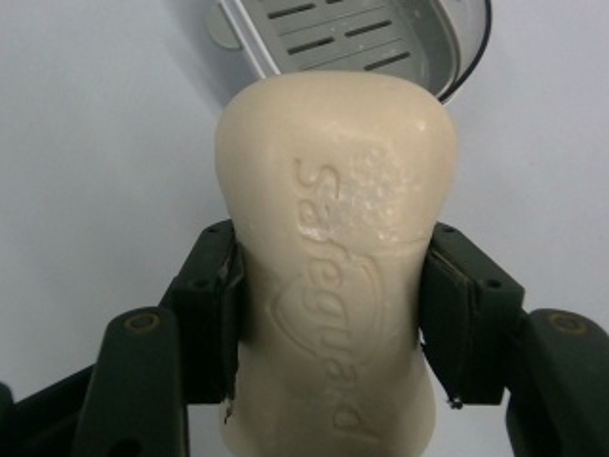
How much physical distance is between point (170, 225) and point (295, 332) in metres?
0.129

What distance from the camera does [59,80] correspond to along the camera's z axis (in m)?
0.189

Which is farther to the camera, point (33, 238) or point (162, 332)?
point (33, 238)

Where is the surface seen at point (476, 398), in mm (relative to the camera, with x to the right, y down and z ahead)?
(30, 30, 73)

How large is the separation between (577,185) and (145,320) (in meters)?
0.220

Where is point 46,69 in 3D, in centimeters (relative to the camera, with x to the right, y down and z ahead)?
(-12.1, -7.4, 18.9)

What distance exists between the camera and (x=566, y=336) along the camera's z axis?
0.064 meters

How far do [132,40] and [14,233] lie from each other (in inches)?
4.10

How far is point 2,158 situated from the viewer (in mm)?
182

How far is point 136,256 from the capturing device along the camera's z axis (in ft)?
0.603

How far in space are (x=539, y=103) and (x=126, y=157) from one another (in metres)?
0.206

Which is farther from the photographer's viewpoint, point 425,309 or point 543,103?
point 543,103

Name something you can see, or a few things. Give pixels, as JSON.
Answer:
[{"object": "soap dish", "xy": [366, 42]}]

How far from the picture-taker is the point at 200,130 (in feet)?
0.634

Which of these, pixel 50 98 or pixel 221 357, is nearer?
pixel 221 357

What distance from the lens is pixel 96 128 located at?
18.8 cm

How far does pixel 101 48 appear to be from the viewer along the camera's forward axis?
7.57 inches

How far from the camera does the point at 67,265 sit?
18.0 centimetres
